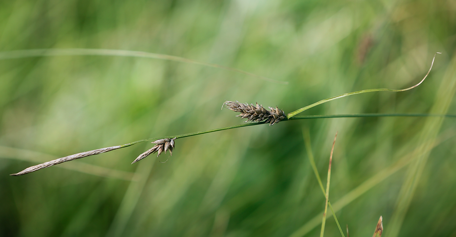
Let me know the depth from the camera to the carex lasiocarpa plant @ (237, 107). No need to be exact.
The carex lasiocarpa plant @ (237, 107) is at a depth of 0.09 meters.
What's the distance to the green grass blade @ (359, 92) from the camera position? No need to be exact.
The green grass blade @ (359, 92) lies at roughly 0.10 meters from the camera.
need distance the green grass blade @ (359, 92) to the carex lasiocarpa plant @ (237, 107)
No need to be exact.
Measured point to point, the green grass blade @ (359, 92) and the carex lasiocarpa plant @ (237, 107) are 0.05 meters apart.
